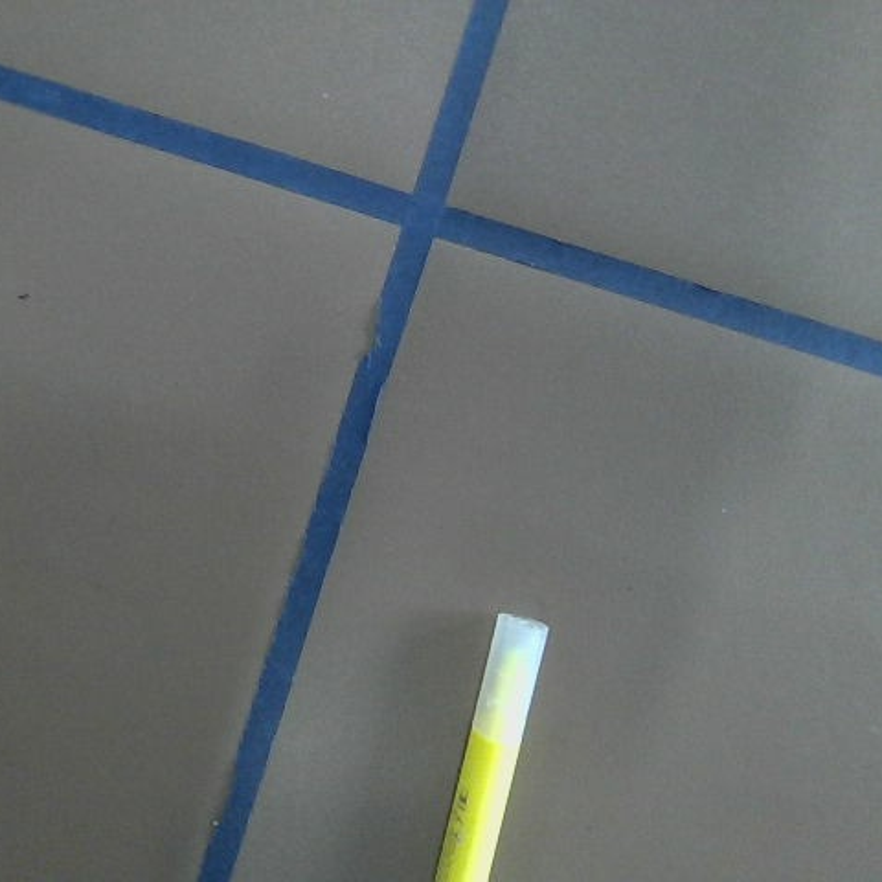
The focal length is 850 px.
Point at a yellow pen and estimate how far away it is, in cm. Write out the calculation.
Location: (519, 638)
Edges: (467, 746), (515, 758)
Apparent span = √((515 − 467)² + (758 − 746)²) = 49 px
Physical span ≈ 1.5 cm
Distance from the camera = focal length × physical span / apparent span = 850 × 1.5 / 49 = 26.0 cm
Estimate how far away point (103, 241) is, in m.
0.260
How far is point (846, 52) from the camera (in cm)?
25.6
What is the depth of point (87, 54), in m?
0.258
